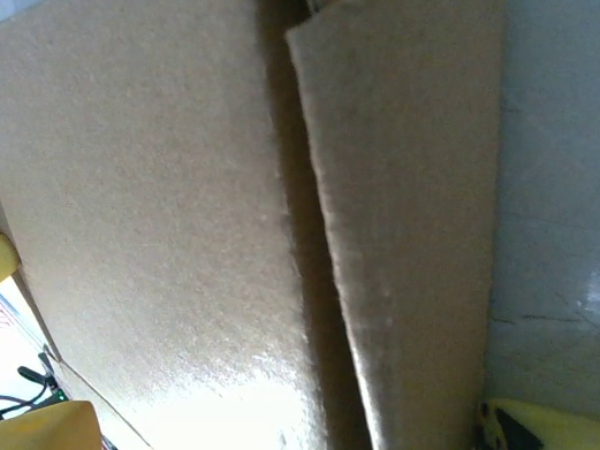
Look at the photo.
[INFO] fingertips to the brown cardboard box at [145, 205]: 0.055 m
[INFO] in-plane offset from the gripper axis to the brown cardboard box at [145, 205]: 0.030 m left; 0.039 m up
